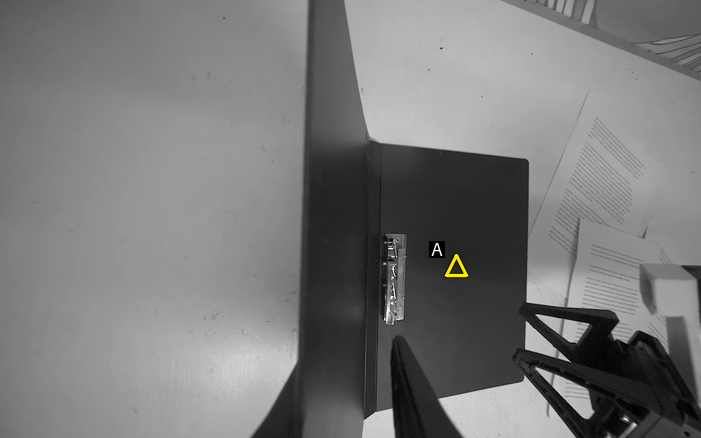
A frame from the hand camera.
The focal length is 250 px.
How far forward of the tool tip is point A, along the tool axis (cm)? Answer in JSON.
{"estimate_cm": 20.0}

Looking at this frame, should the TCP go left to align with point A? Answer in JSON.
{"estimate": false}

